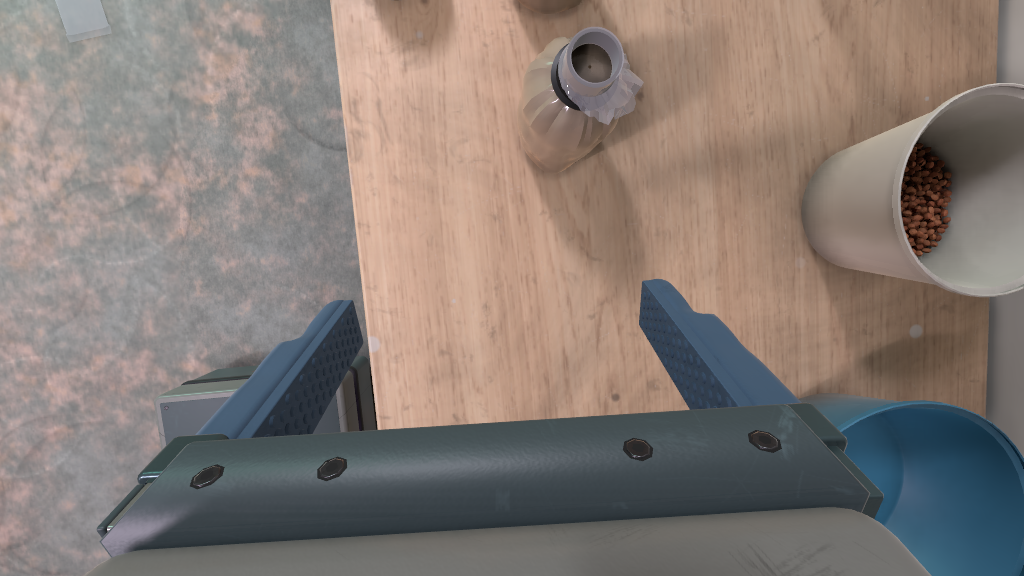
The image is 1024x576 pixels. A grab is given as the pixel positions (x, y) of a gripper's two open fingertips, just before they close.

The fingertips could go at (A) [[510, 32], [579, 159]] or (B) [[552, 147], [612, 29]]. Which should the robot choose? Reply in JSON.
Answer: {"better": "B", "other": "slips"}

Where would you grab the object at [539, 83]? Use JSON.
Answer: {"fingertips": [[515, 60], [647, 101]]}

